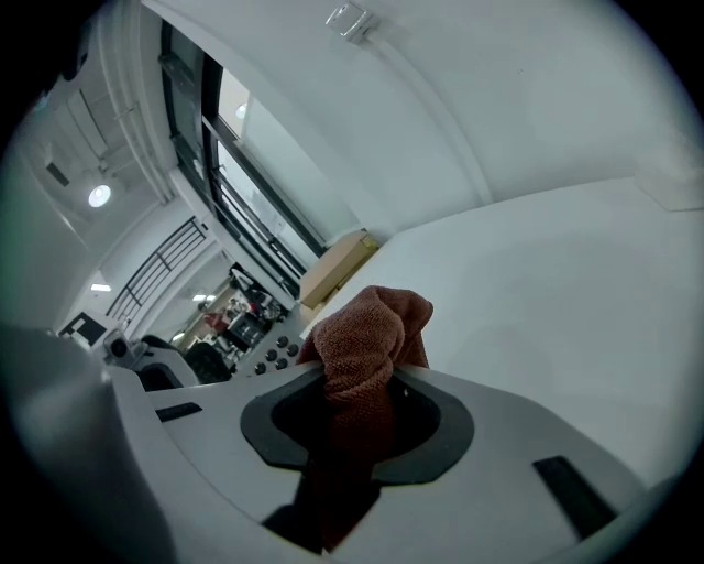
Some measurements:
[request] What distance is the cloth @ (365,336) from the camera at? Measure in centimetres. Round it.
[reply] 8 cm
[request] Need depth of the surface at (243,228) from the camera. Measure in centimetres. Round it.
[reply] 246 cm
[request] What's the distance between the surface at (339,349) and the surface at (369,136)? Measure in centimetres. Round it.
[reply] 46 cm
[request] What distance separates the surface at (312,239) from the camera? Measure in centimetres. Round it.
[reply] 139 cm
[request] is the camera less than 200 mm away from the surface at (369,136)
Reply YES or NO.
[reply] NO
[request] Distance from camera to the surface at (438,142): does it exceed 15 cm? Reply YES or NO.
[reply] YES
